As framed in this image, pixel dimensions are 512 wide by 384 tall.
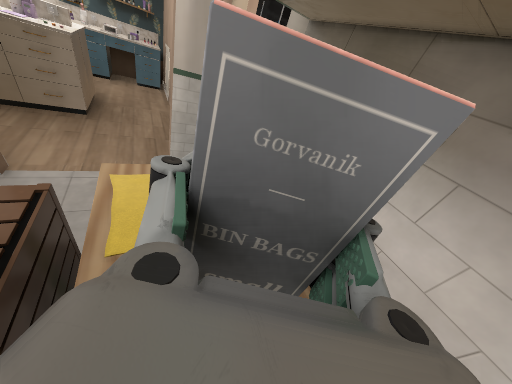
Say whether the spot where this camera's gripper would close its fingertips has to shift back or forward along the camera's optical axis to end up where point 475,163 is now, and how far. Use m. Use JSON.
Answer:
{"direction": "forward", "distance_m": 0.184}

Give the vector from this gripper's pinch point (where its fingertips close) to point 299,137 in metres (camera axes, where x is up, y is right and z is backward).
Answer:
(0.023, 0.011, 0.075)

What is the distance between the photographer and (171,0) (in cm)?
294.0

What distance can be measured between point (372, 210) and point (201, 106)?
66 mm

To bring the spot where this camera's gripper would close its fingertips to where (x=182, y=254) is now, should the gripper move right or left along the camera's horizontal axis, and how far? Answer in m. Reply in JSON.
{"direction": "left", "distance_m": 0.018}

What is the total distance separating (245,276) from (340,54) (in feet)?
0.320

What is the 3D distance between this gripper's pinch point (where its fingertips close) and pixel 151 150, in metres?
2.612

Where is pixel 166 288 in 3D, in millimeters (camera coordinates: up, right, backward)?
(-17, -16, -33)

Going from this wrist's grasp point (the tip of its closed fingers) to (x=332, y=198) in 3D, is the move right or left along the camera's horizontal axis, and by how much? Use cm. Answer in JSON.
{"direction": "right", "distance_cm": 2.5}

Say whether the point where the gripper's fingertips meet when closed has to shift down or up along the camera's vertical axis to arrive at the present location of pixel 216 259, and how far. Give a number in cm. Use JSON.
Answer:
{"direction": "down", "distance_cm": 2.6}

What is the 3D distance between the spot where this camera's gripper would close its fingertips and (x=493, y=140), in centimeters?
41.8

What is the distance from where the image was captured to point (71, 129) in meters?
2.174

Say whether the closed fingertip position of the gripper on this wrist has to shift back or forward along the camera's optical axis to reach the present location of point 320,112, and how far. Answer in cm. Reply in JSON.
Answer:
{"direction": "back", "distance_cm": 7.9}

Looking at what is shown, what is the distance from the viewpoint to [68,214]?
1.383 meters

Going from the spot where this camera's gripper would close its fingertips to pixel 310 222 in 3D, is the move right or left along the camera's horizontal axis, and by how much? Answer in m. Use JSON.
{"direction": "right", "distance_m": 0.019}

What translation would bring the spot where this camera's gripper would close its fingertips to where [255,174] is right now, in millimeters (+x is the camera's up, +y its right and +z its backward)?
(13, -2, 66)

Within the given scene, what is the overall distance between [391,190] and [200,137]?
0.210 ft

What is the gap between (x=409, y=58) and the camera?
1.255 feet

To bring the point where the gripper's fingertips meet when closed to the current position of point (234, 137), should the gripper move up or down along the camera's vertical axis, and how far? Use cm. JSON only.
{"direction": "up", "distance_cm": 2.3}

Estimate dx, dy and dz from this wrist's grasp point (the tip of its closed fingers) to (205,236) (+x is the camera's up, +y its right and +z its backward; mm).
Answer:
(-13, -24, 46)
